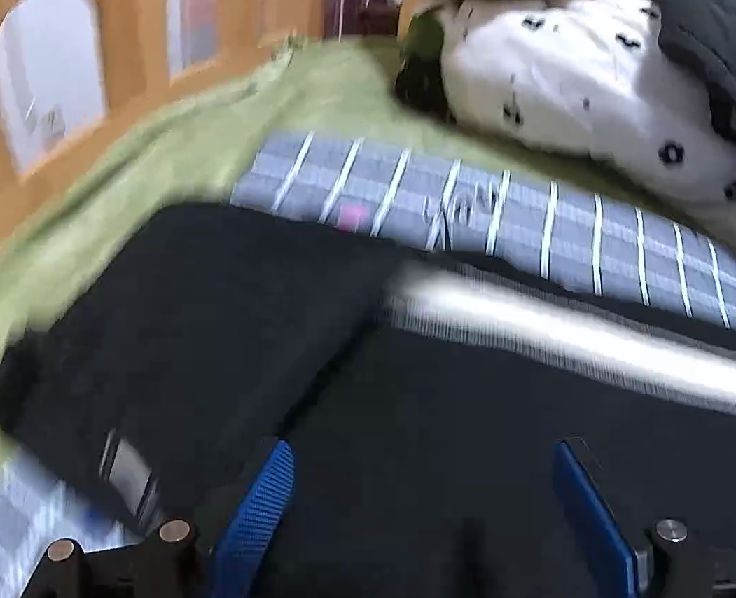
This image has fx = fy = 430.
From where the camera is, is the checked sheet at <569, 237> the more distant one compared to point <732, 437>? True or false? True
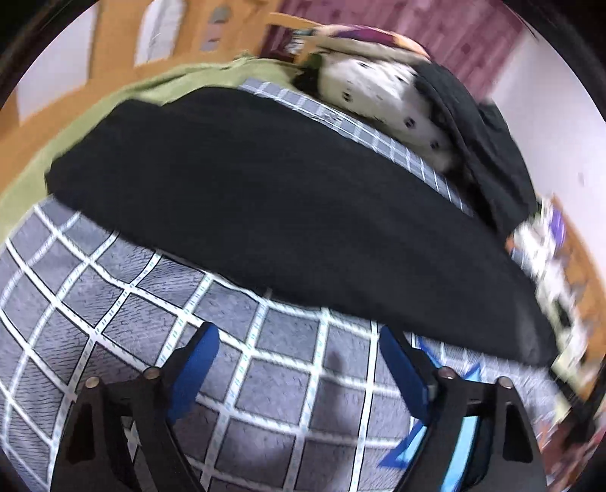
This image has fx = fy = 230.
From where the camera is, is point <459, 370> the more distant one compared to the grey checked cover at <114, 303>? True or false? True
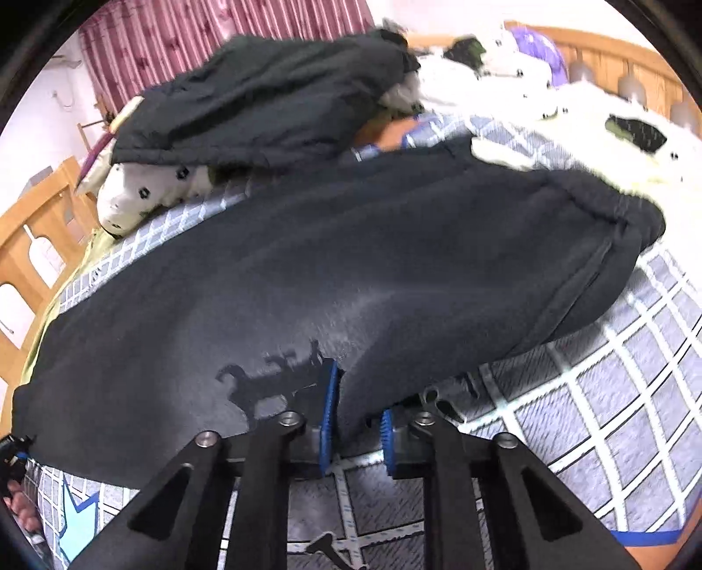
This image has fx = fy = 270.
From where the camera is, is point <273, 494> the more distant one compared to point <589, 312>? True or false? False
